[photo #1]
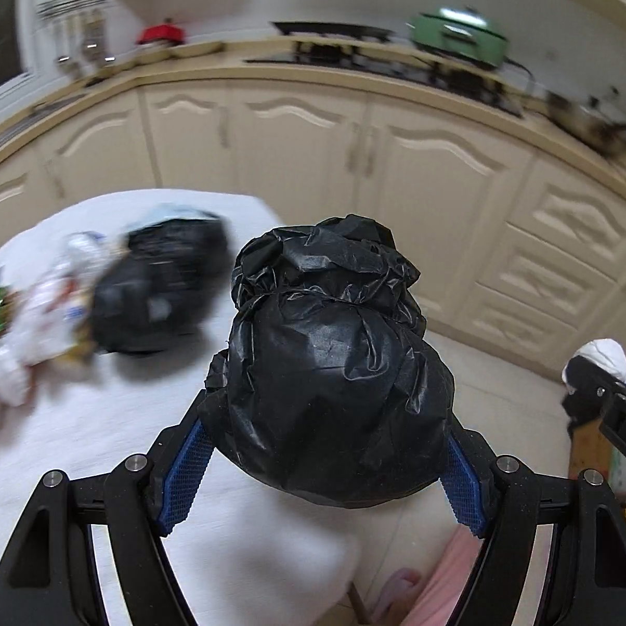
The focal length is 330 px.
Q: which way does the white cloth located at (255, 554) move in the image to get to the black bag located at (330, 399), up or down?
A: up
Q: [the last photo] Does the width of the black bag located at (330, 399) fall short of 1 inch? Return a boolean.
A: False
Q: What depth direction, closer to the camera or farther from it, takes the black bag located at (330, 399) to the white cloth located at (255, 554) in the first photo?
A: farther
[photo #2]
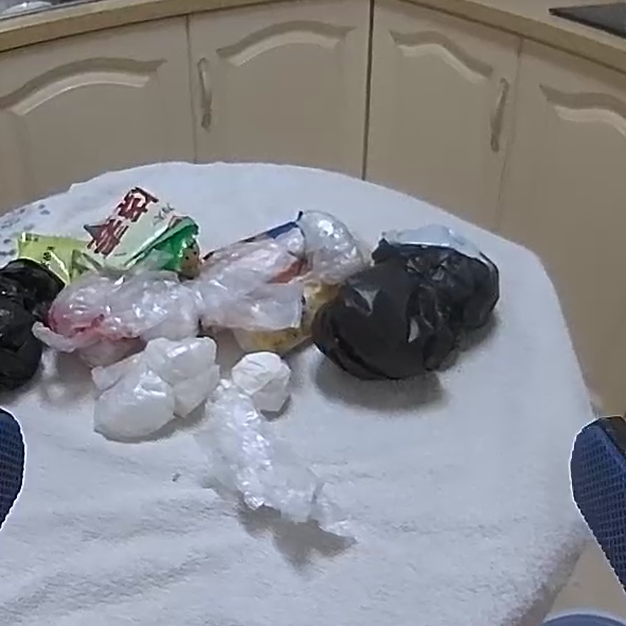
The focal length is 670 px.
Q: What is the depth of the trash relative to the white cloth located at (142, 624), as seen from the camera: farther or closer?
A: farther
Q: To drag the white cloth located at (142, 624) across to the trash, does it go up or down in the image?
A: up
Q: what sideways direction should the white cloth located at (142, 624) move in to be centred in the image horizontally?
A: right
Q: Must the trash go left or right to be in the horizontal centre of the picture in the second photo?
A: right
